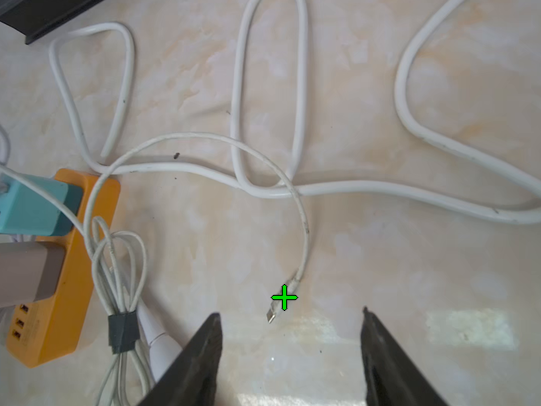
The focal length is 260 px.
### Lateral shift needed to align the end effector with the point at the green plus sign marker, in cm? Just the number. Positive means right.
-0.6

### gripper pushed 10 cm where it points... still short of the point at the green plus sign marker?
nope

